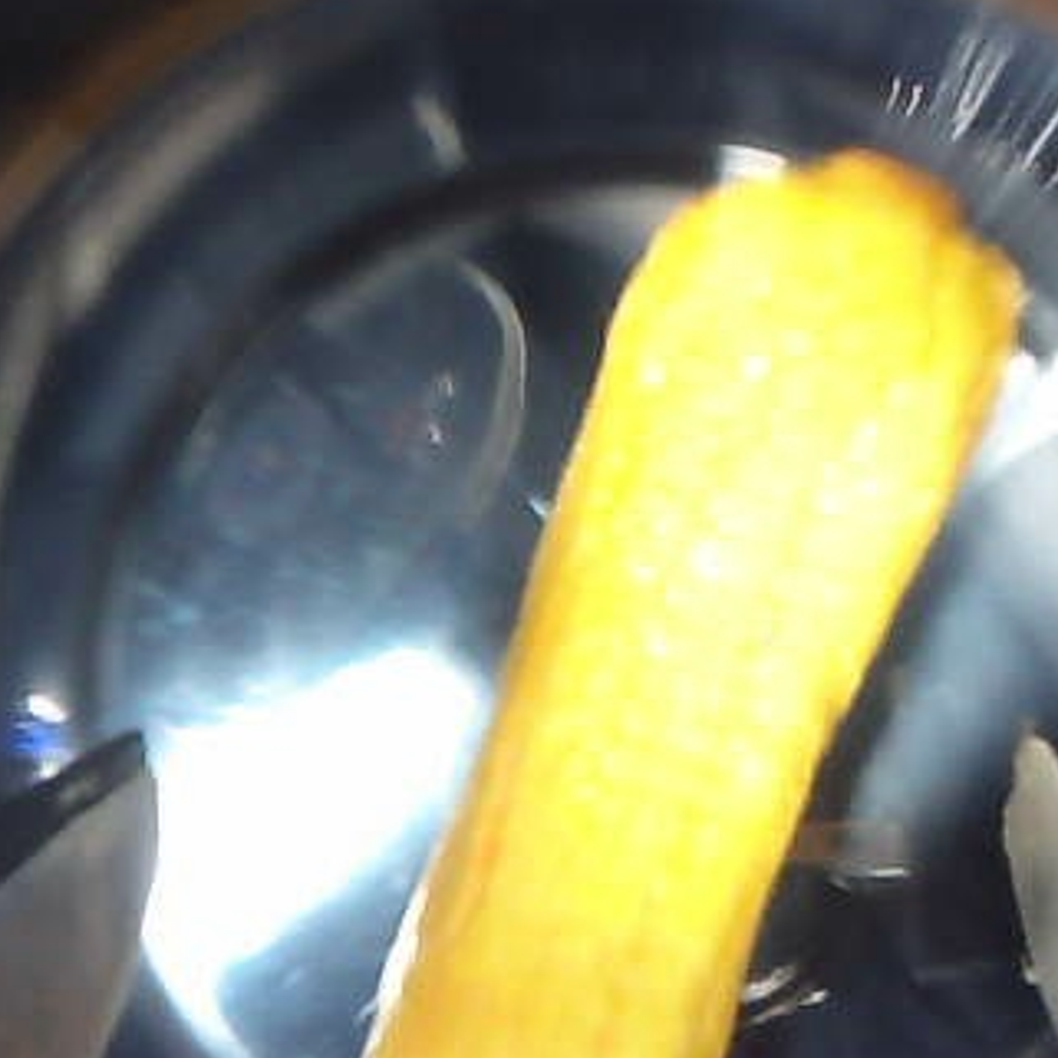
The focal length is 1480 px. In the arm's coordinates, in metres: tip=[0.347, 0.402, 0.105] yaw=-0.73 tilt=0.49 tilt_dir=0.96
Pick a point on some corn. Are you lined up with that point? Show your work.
Corn: at (713, 687)
Spot straight below the gripper: (585, 769)
Offset right in the picture ≈ 0.011 m
Offset up in the picture ≈ 0.007 m
Picture right, in the arm's axes = (cos(yaw), sin(yaw)) = (cos(-0.73), sin(-0.73)) = (0.745, -0.667)
Picture up, in the arm's axes = (-sin(yaw), cos(yaw)) = (0.667, 0.745)
Move = offset right · picture right + offset up · picture up = 0.011 · (0.745, -0.667) + 0.007 · (0.667, 0.745) = (0.013, -0.002) m
Target = tip + move = (0.347, 0.402) + (0.013, -0.002) = (0.360, 0.400) m
Distance to move = √(0.013² + (-0.002)²) = 0.013 m
Lined up (within 0.02 m)? 0.013 < 0.02, so yes
